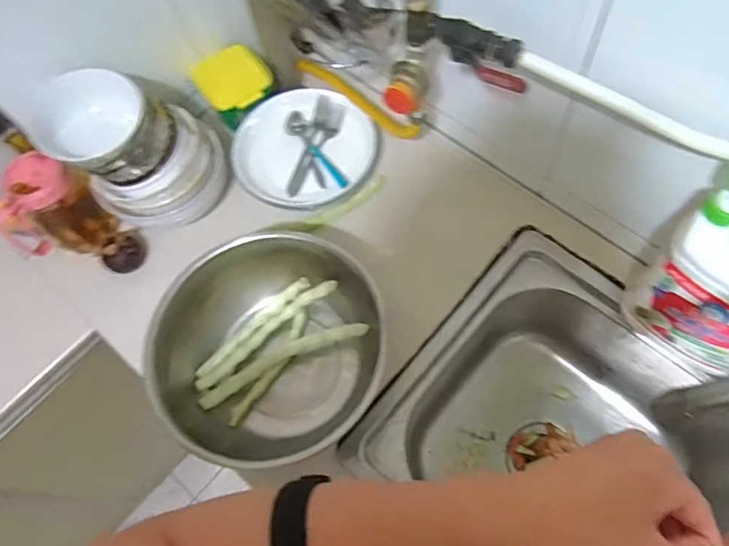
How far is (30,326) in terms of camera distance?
2.734 feet

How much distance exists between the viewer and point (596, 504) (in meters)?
0.298

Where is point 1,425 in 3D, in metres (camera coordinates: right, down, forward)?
(-0.485, 0.205, 0.775)

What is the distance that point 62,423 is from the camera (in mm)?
983

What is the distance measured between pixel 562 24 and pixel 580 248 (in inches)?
13.26

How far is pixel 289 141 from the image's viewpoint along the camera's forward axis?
2.792 ft

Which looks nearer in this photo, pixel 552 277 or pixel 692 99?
pixel 692 99

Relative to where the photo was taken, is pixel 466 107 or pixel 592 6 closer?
pixel 592 6

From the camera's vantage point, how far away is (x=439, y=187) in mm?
820

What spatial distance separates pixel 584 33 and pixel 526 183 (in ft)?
0.999

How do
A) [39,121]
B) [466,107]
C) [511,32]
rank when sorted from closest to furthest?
[511,32] < [39,121] < [466,107]

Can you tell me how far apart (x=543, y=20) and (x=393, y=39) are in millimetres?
200

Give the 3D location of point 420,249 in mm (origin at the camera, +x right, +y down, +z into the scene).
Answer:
(84, -35, 819)

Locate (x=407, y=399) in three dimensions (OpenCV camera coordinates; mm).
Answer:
(55, 160, 695)

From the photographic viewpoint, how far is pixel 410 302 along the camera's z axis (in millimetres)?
813

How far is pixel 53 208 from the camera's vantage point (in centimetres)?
72.4

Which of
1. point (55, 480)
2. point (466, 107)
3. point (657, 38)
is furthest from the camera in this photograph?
point (55, 480)

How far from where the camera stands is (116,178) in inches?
27.85

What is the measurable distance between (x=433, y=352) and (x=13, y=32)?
0.626 metres

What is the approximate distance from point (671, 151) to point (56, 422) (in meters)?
1.016

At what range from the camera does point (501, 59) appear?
1.785ft

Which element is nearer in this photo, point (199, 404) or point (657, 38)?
point (657, 38)

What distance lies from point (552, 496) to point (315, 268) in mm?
492
